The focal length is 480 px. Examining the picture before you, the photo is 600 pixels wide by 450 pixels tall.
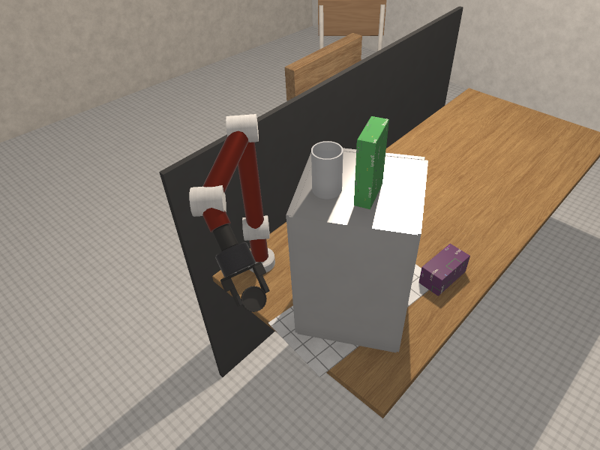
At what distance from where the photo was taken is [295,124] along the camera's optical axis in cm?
164.6

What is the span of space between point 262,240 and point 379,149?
0.57m

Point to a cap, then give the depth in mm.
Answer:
(253, 298), 1117 mm

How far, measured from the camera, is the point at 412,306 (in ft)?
4.57

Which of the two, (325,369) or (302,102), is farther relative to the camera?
(302,102)

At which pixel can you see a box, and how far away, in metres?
(370, 161), 0.957 metres

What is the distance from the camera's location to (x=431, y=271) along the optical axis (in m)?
1.39

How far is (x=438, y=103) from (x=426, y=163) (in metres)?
1.38

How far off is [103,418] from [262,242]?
1130 millimetres

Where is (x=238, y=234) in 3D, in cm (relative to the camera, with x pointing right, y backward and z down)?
(-21.5, -169.2, 3.3)

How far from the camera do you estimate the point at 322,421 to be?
1.92 metres

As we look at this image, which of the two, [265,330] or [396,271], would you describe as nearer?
[396,271]

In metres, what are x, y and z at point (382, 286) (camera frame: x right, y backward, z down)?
(0.190, -1.116, 0.143)

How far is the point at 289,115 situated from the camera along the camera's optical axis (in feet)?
5.25

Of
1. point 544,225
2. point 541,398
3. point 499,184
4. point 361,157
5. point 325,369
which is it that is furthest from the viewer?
point 544,225

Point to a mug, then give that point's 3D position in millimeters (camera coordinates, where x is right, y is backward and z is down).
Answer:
[327, 169], at (58, -1017, -116)

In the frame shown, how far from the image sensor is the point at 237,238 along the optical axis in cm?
169.8

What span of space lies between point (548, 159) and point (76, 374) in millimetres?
2164

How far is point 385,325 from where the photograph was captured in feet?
3.97

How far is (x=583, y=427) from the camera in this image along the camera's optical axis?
185.7 cm
